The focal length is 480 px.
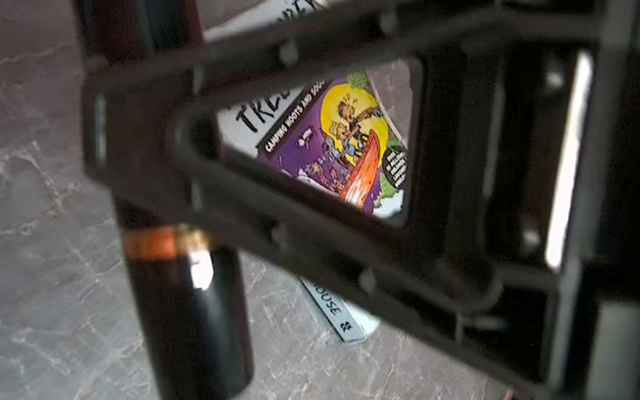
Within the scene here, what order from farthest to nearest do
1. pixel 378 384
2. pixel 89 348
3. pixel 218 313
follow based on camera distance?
1. pixel 378 384
2. pixel 89 348
3. pixel 218 313

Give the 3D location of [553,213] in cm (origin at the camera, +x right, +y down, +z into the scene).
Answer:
(3.3, 0.2, 6.4)

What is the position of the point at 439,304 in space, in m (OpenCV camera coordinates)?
(0.019, 0.015, 0.074)

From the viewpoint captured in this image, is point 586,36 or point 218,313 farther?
point 218,313

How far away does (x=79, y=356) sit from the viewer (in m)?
0.210

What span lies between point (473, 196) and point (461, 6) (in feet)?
0.087

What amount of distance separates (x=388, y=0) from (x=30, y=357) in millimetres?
197

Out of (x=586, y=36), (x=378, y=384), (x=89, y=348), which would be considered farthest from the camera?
(x=378, y=384)

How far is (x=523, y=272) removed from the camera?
0.218 feet

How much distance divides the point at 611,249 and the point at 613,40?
0.027 metres

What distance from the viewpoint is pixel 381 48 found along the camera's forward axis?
0.069 metres

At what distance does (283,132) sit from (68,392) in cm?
16.8

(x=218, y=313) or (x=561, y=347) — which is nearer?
(x=561, y=347)

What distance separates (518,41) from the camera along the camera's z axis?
6.6 cm

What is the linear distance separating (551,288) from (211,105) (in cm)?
5.6

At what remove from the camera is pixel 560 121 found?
2.49 inches

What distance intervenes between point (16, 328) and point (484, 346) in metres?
0.192

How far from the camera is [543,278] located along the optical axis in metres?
0.065

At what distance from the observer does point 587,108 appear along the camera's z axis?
0.202ft

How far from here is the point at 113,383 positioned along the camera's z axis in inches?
8.45

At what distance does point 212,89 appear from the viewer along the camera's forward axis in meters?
0.075

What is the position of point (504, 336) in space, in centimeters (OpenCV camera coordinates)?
(2.9, 2.0, 7.1)

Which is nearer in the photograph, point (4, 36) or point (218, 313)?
point (218, 313)
